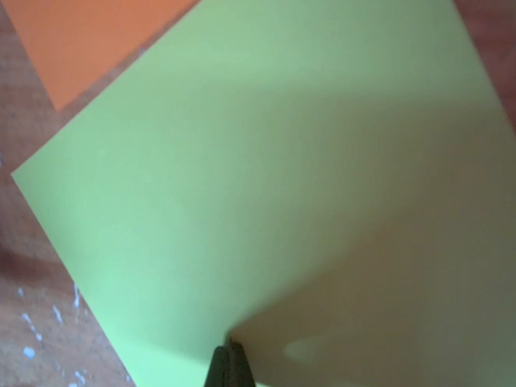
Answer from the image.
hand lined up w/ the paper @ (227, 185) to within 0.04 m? no
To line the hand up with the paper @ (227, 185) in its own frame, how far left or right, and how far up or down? left 1 mm / up 56 mm
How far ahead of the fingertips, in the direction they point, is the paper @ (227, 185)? 19 mm
